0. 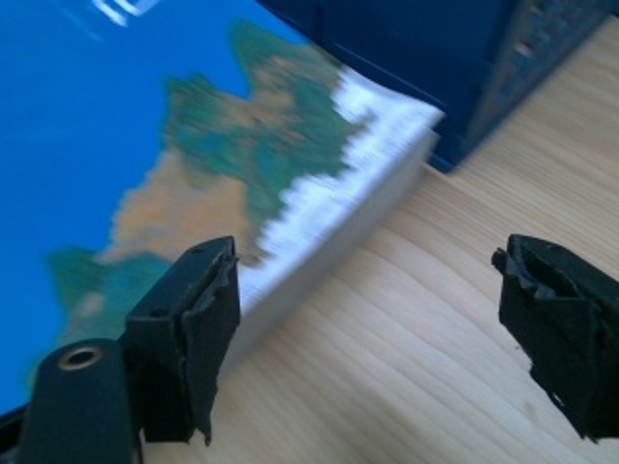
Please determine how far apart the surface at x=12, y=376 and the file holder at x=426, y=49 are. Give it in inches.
Approx. 6.8 inches.
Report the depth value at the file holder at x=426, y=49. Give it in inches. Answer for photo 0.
Approx. 6.5 inches.
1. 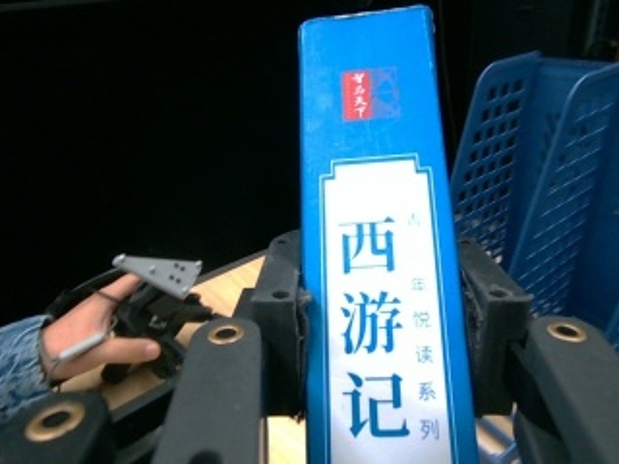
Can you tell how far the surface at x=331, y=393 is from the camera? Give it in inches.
Approx. 3.1 inches.
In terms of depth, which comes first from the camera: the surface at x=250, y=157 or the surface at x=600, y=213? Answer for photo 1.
The surface at x=600, y=213.
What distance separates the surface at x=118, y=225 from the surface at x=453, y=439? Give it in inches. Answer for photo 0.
Approx. 5.0 inches.
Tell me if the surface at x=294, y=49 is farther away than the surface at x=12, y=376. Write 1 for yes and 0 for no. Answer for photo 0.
1
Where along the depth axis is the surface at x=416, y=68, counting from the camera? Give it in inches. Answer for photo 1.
Approx. 3.6 inches.
